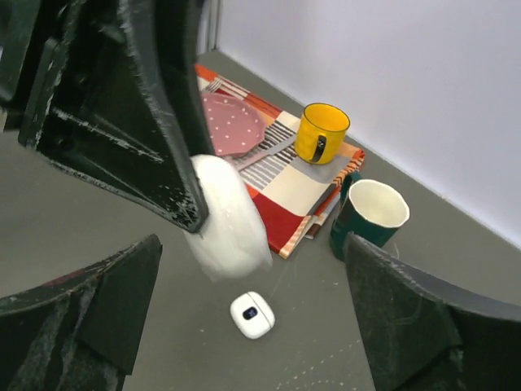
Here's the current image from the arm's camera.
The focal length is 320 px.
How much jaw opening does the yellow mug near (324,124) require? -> About 84mm
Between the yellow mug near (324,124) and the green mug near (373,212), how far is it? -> About 224mm
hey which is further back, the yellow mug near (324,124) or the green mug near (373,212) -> The yellow mug
